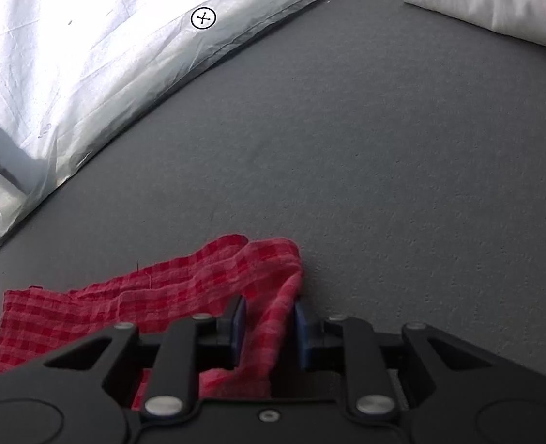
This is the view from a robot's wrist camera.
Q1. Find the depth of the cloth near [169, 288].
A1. ~0.187 m

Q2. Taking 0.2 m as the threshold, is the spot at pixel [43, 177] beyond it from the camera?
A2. Yep

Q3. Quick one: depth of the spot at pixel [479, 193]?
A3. ~0.157 m

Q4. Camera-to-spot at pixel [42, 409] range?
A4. ~0.048 m

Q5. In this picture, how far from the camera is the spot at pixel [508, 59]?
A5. ~0.189 m

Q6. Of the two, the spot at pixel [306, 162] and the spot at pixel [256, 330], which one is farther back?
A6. The spot at pixel [306, 162]

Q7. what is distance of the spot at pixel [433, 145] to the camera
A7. ~0.186 m

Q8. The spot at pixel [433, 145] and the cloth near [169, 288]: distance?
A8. ~0.167 m

